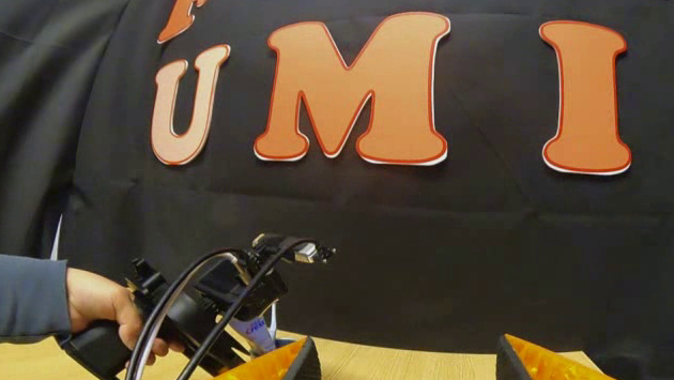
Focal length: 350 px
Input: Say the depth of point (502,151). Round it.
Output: Point (502,151) sits about 18 in away.
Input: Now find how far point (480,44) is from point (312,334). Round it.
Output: Looks like 26 in.
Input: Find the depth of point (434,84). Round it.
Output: Depth: 19 in.
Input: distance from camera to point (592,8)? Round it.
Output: 15 in or so.
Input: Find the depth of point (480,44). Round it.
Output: Maybe 18 in.
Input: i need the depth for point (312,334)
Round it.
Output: Approximately 24 in.
